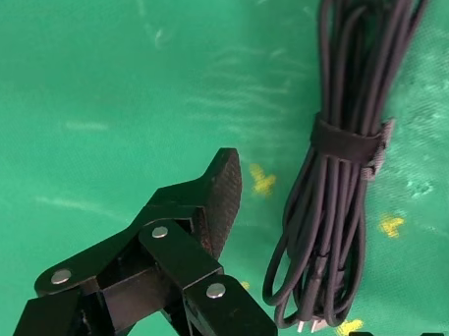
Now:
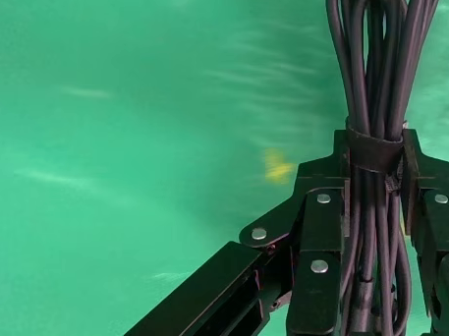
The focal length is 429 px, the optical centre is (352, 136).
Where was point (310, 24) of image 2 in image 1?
[276, 47]
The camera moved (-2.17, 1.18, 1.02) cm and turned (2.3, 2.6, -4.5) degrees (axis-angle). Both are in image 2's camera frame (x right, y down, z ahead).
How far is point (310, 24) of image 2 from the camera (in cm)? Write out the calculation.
In image 1: (276, 47)
Lens distortion: small
With the camera's turn undone = (276, 47) rotated by (-2.3, -2.6, 4.5) degrees = (263, 58)
Parallax in x = 263 − 310 = -47 px
Pixels from centre = 263 − 352 = -89 px
Depth = (focal length × move right − pixels from centre × move ahead) / parallax = (429 × (-2.17) − (-89) × 1.02) / (-47) = (-930.93 − (-90.78)) / (-47) = -840.15 / (-47) = 17.9 cm
